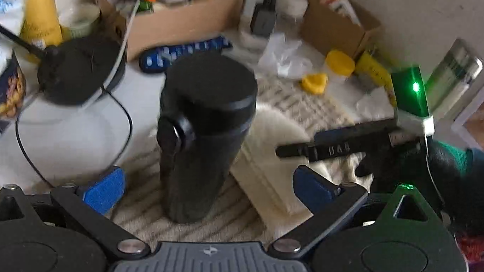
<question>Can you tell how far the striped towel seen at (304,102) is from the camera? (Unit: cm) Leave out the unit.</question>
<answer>44.9</answer>
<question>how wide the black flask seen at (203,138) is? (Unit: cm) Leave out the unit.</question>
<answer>5.5</answer>
